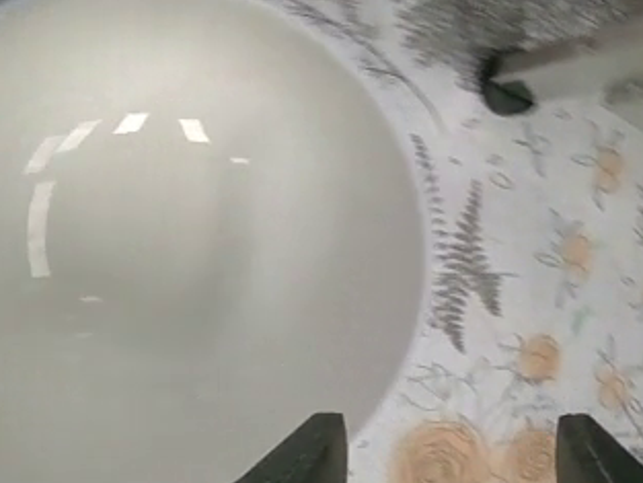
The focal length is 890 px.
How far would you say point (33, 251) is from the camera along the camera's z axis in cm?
22.8

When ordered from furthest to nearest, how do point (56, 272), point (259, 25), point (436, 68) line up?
point (436, 68)
point (56, 272)
point (259, 25)

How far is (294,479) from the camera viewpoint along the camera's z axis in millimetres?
108

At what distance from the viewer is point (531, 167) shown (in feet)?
1.045

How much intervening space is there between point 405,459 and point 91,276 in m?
0.130

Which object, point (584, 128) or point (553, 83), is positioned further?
point (584, 128)

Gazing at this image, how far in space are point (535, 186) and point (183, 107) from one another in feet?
0.482

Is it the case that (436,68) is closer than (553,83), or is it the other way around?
(553,83)

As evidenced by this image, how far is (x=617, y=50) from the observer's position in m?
0.239

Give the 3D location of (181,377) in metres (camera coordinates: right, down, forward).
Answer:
(-0.035, 0.035, 0.235)

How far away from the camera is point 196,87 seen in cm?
21.7

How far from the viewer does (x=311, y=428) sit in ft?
0.436

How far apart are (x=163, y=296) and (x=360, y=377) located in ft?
0.205

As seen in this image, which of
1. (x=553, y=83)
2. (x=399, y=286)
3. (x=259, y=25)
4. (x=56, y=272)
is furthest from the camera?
(x=553, y=83)

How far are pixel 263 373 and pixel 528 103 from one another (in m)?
0.144

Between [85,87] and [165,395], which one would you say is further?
[165,395]

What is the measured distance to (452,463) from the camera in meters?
0.314

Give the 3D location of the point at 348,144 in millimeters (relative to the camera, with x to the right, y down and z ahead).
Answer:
(7, -22, 210)

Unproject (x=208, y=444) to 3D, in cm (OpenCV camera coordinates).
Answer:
(-2.7, 4.9, 21.8)

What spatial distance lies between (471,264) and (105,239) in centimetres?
13.1

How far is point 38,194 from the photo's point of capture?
0.221 metres

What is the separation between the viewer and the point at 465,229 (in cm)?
31.2

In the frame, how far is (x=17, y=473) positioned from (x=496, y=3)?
0.711ft
